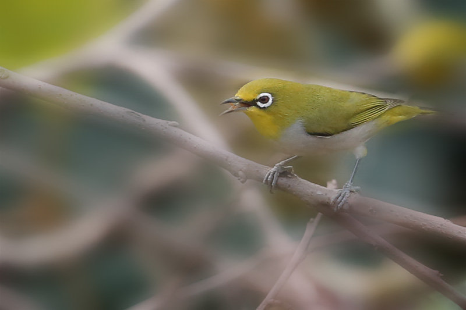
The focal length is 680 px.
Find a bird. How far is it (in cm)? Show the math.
Location: (317, 121)
Edges: (222, 113), (432, 113)
Apparent span = 432 - 222 = 210 px
True span ≈ 10.2 cm
Distance from the camera = focal length * true span / apparent span = 680 * 10.2 / 210 = 33.0 cm
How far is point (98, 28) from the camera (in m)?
0.350
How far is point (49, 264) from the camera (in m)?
0.325
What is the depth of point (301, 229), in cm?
33.6
